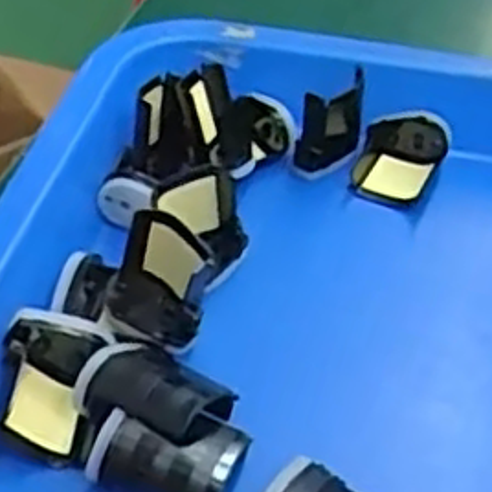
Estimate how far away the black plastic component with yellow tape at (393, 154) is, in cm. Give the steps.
Opposite edges: (418, 112), (385, 204)
True size ≈ 4.2 cm
Apparent size = √((418 - 385)² + (204 - 112)²) = 98 px
Focal length ≈ 1060 px
Distance = focal length · true size / apparent size = 1060 · 4.2 / 98 = 45.4 cm
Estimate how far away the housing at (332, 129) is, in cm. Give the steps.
Opposite edges: (362, 69), (300, 175)
True size ≈ 5.2 cm
Apparent size = √((362 - 300)² + (175 - 69)²) = 123 px
Distance = focal length · true size / apparent size = 1060 · 5.2 / 123 = 44.8 cm
